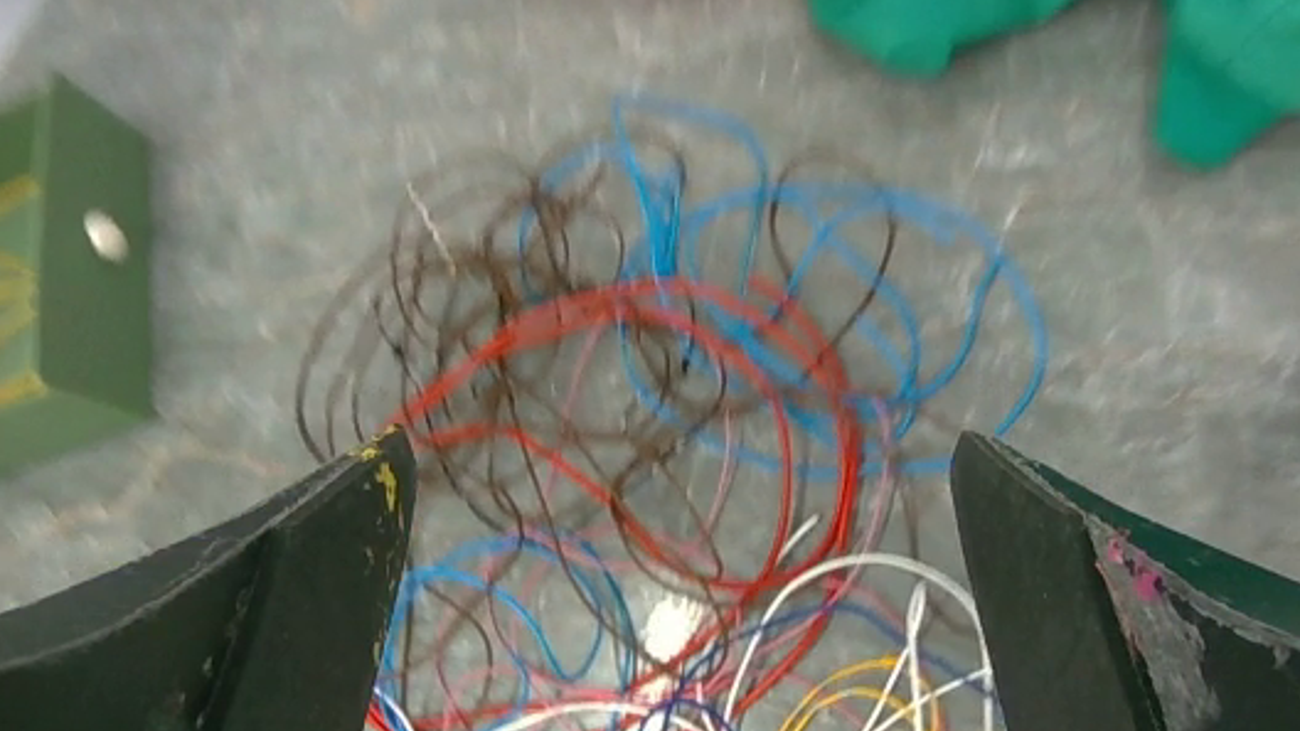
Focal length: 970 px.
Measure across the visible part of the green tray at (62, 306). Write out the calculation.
Real span ~ 19.6 cm
Opposite edges: (32, 99), (32, 463)
Apparent span = 463 - 99 = 364 px
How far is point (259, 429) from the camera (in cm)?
45.8
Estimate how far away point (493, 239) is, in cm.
46.2
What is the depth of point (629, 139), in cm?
46.3
